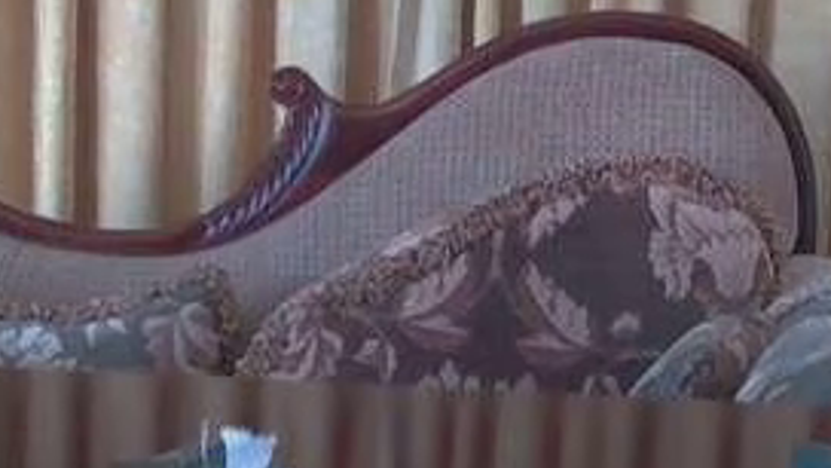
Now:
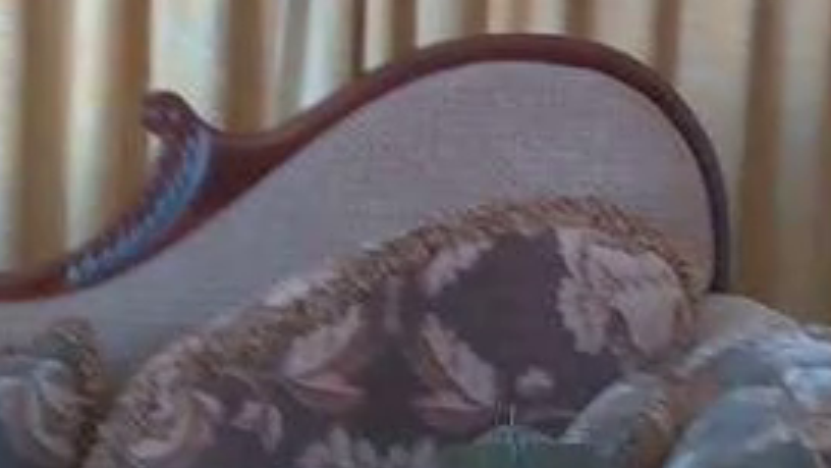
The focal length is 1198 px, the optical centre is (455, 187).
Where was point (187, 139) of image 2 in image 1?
[313, 109]
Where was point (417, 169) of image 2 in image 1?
[520, 135]
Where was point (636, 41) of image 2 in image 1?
[731, 19]
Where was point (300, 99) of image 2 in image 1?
[414, 74]
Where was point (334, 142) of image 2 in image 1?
[444, 112]
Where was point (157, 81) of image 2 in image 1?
[283, 60]
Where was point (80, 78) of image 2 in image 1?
[214, 60]
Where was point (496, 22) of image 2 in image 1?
[597, 2]
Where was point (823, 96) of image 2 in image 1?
out of view
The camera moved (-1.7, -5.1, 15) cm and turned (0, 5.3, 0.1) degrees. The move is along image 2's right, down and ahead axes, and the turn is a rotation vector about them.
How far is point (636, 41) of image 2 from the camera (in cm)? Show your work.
Match in image 1: (731, 19)
Lens distortion: small
Without the rotation = (731, 19) rotated by (0, -5.3, -0.1) degrees = (616, 21)
Parallax in x = 616 - 636 = -20 px
Pixels from centre = 616 - 455 = 161 px
Depth = (focal length * move right - pixels from centre * move ahead) / parallax = (1198 * (-1.7) - 161 * 15) / (-20) = (-2036.6 - 2415) / (-20) = -4451.6 / (-20) = 222.6 cm
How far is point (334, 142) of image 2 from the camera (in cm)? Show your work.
Match in image 1: (444, 112)
Lens distortion: small
Without the rotation = (444, 112) rotated by (0, -5.3, -0.1) degrees = (333, 112)
Parallax in y = 112 - 142 = -30 px
Pixels from centre = 112 - 187 = -75 px
Depth = (focal length * move down - pixels from centre * move ahead) / parallax = (1198 * (-5.1) - (-75) * 15) / (-30) = (-6109.8 - (-1125)) / (-30) = -4984.8 / (-30) = 166.2 cm
